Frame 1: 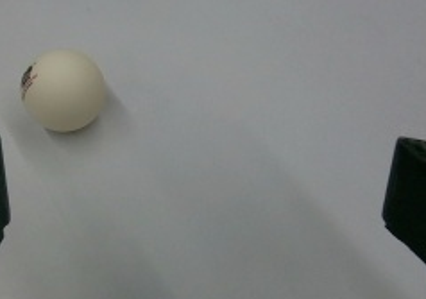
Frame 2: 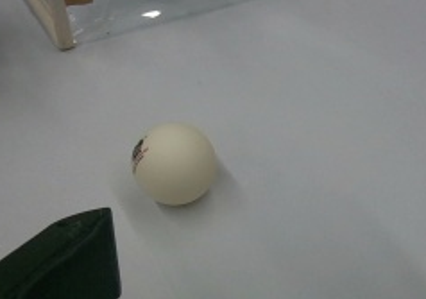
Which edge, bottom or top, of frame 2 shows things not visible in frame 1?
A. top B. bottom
A
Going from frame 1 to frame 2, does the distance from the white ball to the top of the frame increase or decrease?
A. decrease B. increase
B
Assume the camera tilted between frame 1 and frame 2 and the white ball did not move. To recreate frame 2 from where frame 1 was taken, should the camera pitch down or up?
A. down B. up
B
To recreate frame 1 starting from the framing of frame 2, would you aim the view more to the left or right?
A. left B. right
B
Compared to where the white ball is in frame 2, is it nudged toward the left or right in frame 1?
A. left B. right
A
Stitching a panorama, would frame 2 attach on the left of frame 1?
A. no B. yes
B
